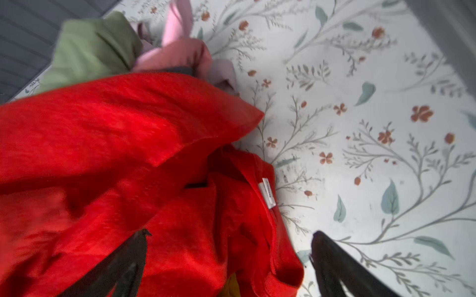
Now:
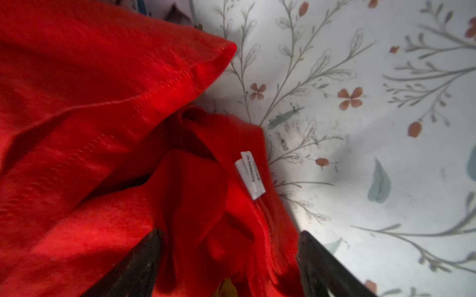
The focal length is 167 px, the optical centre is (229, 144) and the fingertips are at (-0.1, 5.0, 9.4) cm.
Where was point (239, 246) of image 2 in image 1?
[248, 247]
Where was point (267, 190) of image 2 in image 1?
[276, 205]
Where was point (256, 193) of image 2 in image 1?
[271, 204]
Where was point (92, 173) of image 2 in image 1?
[188, 175]
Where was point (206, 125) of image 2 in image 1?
[239, 157]
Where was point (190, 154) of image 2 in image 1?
[226, 175]
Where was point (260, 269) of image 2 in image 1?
[260, 267]
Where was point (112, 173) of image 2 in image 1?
[190, 177]
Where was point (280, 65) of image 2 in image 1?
[287, 130]
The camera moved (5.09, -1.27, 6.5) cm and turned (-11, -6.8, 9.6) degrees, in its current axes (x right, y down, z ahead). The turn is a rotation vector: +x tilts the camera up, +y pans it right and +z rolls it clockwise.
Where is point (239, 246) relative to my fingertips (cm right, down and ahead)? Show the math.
Same point in image 1: (248, 247)
Lens distortion: small
Without the rotation = (248, 247) rotated by (11, 6.8, -9.6) degrees = (279, 203)
Parallax in y = 203 − 246 = -43 px
Pixels from centre = 203 − 144 = 59 px
Depth = (focal length × move down − pixels from centre × move ahead) ÷ parallax = (167 × (-1.27) − 59 × 6.5) ÷ (-43) = (-212.09 − 383.5) ÷ (-43) = -595.59 ÷ (-43) = 13.9 cm
Right of the camera ≈ 0.8 cm
Down from the camera ≈ 7.9 cm
From the fingertips = (right, down, depth) − fingertips = (0.8, 7.9, 13.9) − (-0.1, 5.0, 9.4) = (0.9, 2.9, 4.5) cm
Would closing now pinch that exact spot? no
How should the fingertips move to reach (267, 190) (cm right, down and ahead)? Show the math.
Same point in image 1: (276, 205)
Lens distortion: small
Without the rotation = (276, 205) rotated by (11, 6.8, -9.6) degrees = (302, 162)
Parallax in x = 302 − 267 = 35 px
Pixels from centre = 302 − 229 = 73 px
Depth = (focal length × move right − pixels from centre × move ahead) ÷ parallax = (167 × 5.09 − 73 × 6.5) ÷ 35 = (850.03 − 474.5) ÷ 35 = 375.53 ÷ 35 = 10.7 cm
Right of the camera ≈ 2.4 cm
Down from the camera ≈ 2.7 cm
From the fingertips = (right, down, depth) − fingertips = (2.4, 2.7, 10.7) − (-0.1, 5.0, 9.4) = (2.5, -2.3, 1.3) cm
Would closing now pinch that exact spot? no
